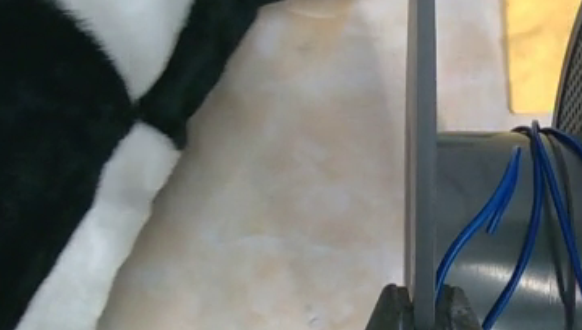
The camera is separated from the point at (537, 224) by 165 mm.
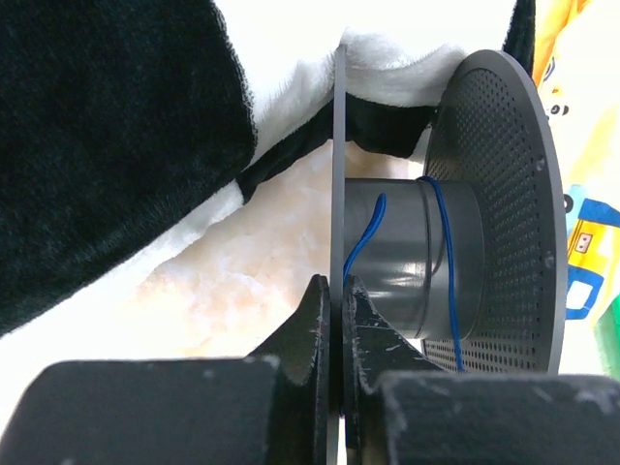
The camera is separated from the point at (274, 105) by 154 mm.
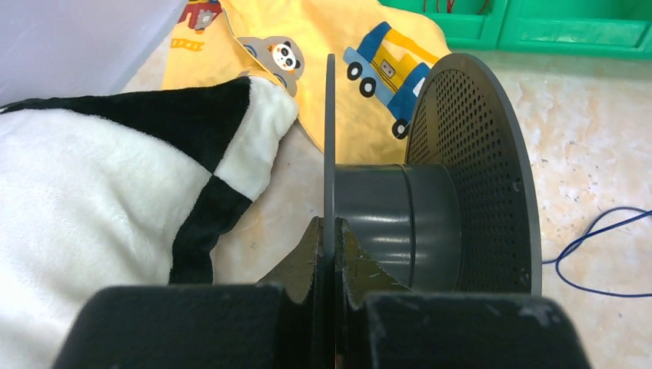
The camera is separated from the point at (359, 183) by 169 mm.
